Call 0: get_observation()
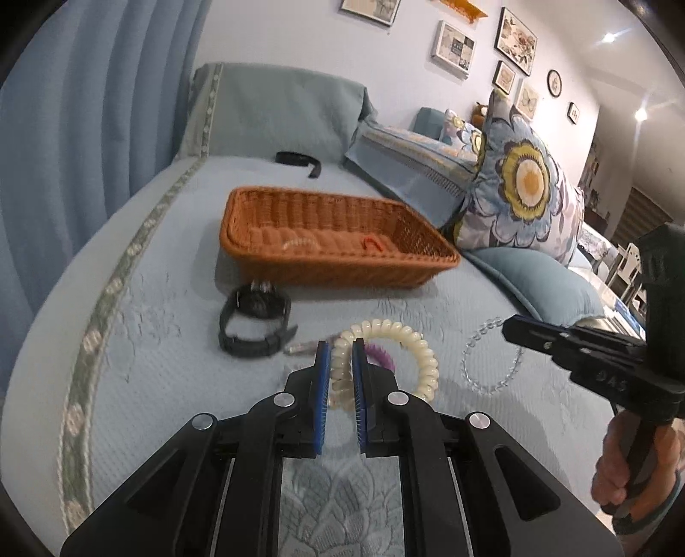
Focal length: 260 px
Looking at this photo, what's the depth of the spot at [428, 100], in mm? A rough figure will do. Approx. 1225 millimeters
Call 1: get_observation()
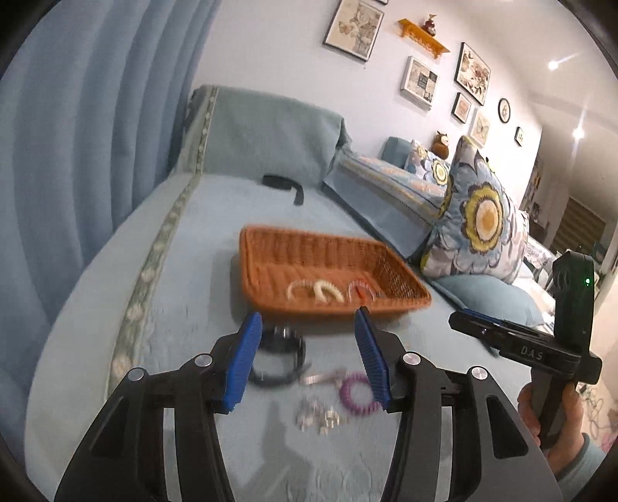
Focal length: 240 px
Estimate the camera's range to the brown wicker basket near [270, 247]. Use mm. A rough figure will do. Approx. 406 millimeters
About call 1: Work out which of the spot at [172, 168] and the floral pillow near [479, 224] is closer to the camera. The floral pillow near [479, 224]
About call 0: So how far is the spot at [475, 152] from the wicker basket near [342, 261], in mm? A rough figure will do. Approx. 1362 millimeters
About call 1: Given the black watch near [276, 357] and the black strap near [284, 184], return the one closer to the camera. The black watch
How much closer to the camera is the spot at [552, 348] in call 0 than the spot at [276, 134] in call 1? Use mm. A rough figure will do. 921 millimeters
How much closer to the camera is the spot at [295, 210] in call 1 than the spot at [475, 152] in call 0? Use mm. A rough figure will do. 426 millimeters
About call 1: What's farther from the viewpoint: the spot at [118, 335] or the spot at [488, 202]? The spot at [488, 202]
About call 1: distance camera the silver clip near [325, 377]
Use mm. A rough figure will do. Approx. 247 millimeters
